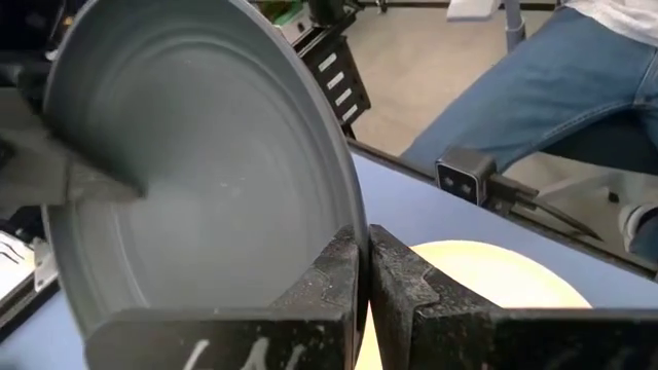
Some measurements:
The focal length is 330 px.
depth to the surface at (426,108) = 1615 millimetres
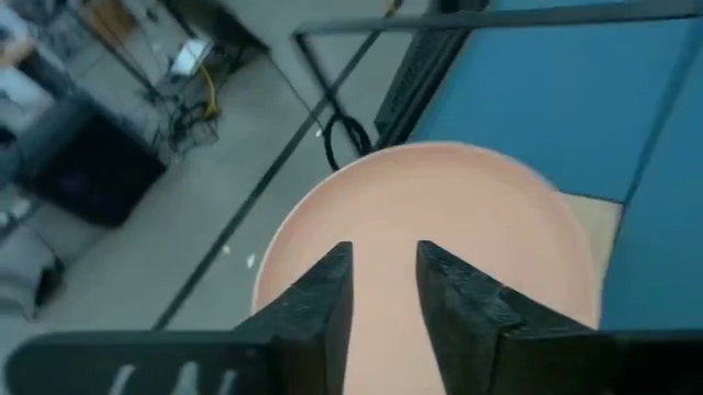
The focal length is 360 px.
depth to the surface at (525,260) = 214 millimetres
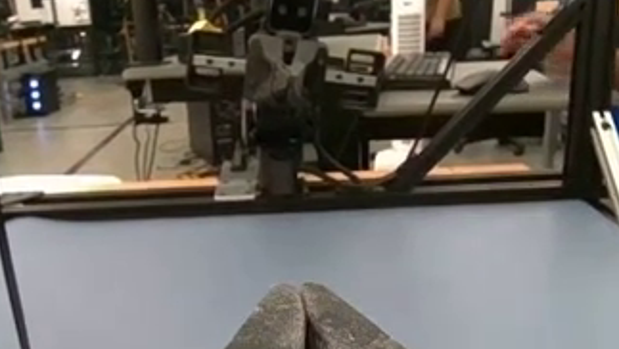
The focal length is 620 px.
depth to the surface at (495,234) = 666 millimetres
